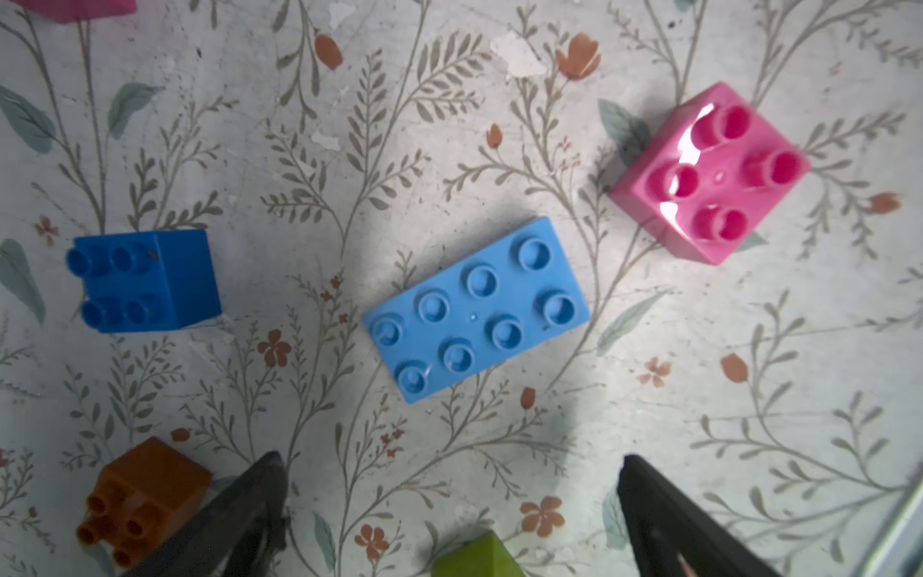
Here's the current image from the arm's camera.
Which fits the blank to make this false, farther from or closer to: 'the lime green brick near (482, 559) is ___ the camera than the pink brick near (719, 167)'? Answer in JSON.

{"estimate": "closer to"}

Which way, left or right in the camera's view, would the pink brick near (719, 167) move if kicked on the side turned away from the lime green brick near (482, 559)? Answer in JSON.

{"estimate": "left"}

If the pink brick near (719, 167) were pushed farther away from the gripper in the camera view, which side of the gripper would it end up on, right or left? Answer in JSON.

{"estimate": "right"}

